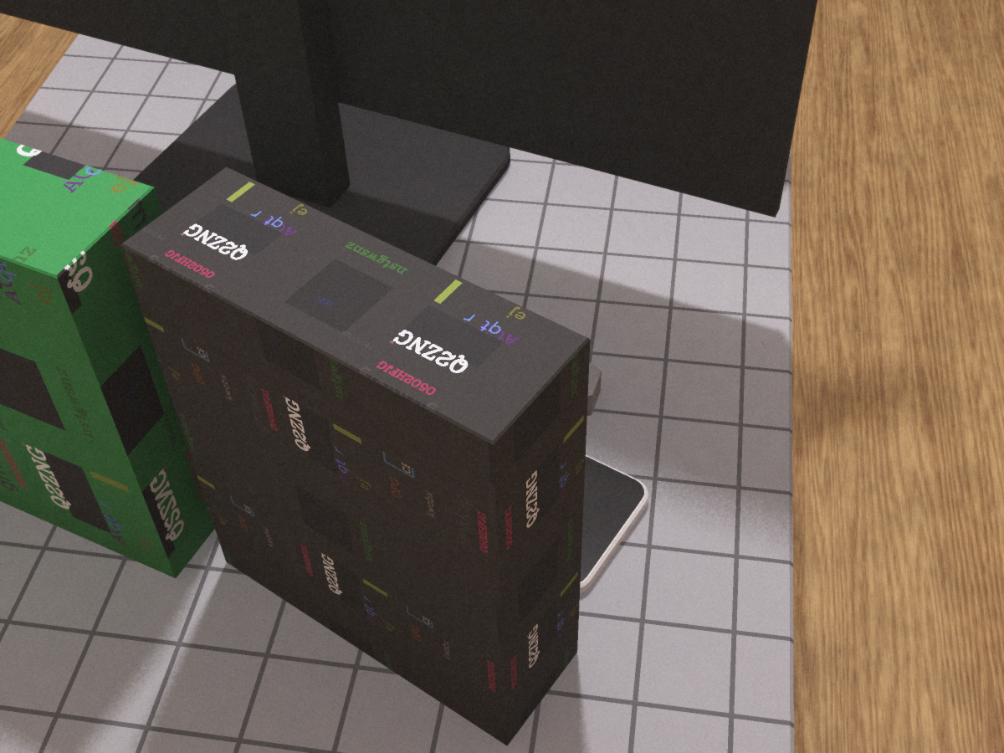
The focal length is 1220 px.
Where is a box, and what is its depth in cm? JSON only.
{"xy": [376, 440], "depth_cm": 43.3}
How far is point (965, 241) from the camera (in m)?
1.98
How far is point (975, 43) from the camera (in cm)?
236.6
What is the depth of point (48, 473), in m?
0.59
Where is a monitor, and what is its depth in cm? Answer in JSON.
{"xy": [473, 78], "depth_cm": 69.4}
